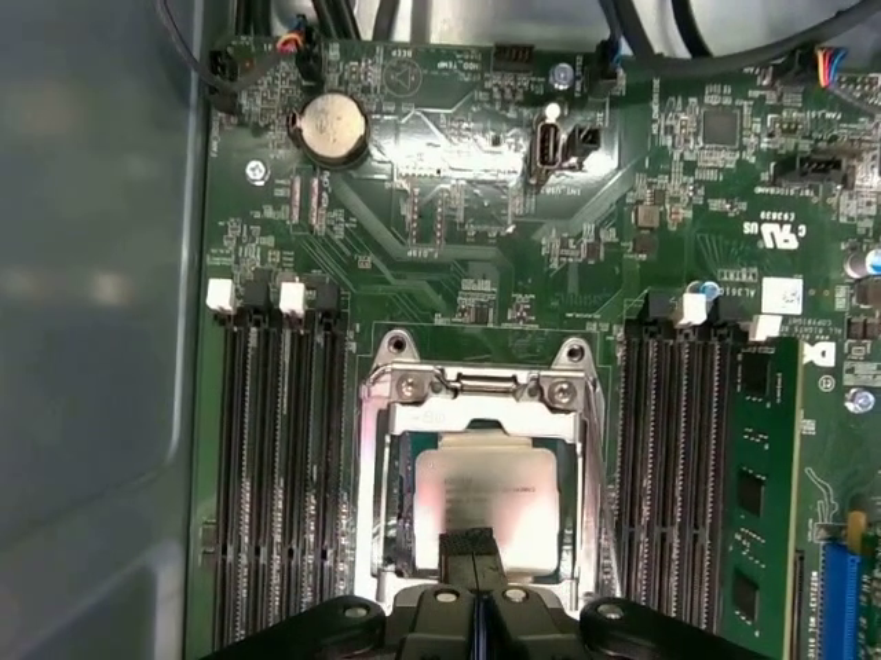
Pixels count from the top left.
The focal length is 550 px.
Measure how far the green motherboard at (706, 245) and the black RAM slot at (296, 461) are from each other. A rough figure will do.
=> About 15 centimetres apart.
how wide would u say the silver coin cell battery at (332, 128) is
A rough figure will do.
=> Probably around 2 centimetres.
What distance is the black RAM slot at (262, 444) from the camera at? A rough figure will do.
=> Roughly 17 centimetres from the viewpoint.
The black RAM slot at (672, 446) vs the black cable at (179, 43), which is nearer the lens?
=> the black cable
